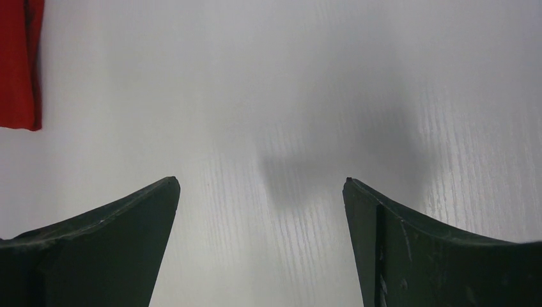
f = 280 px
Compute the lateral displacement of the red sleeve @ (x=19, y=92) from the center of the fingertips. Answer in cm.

25.8 left

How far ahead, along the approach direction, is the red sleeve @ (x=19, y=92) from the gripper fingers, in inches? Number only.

5.9

